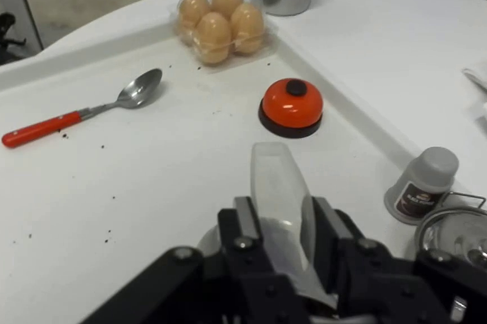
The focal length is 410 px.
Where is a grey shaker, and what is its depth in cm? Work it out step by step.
Location: (422, 183)
Endpoints: (395, 218), (450, 151)
Apparent span = √((450 - 395)² + (218 - 151)²) = 87 px
Physical span ≈ 7.7 cm
Distance = focal length · physical span / apparent span = 410 · 7.7 / 87 = 36.3 cm
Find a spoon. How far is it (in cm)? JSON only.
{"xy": [134, 91], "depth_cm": 47.8}
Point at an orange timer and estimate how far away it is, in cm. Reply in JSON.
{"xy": [293, 105], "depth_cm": 43.1}
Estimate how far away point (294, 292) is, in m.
0.099
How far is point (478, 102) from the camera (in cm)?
48.9
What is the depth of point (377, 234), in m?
0.382
